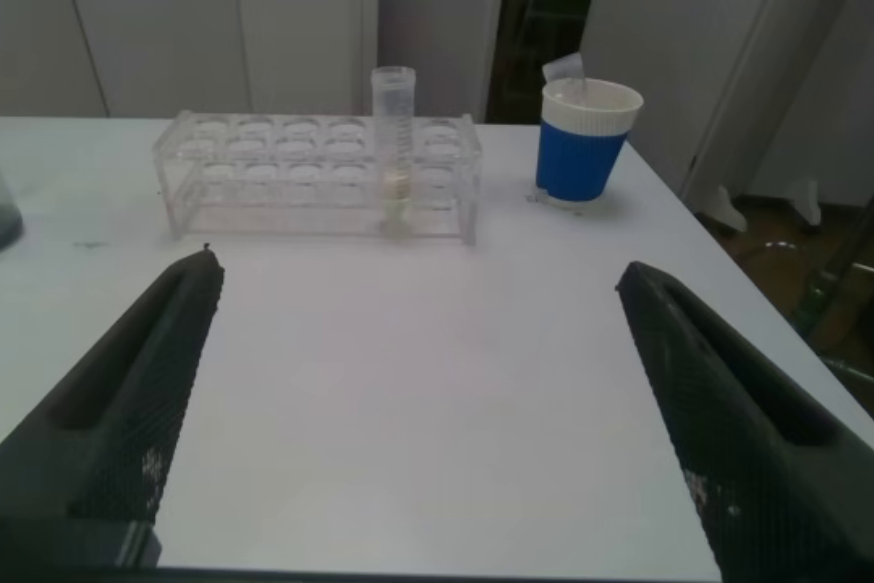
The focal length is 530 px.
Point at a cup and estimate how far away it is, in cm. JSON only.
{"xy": [591, 114], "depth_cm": 39.6}
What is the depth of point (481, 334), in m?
0.336
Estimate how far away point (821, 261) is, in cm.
156.6
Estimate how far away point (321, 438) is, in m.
0.275
